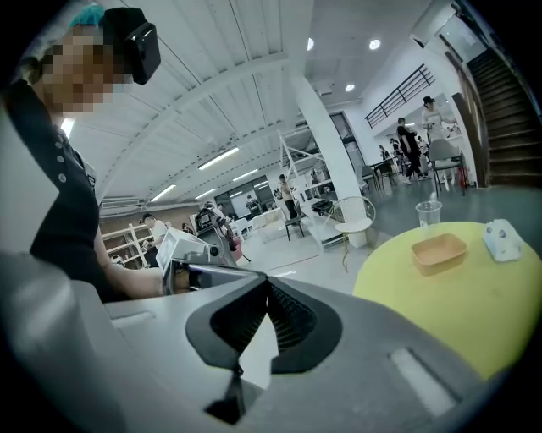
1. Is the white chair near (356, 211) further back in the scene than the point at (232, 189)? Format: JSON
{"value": false}
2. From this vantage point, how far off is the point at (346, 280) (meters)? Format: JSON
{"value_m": 1.129}
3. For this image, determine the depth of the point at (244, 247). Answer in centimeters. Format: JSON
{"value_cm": 381.3}
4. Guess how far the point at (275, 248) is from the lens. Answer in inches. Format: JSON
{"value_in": 112.1}
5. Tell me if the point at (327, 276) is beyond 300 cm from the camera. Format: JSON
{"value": false}
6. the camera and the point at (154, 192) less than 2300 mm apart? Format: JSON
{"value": false}
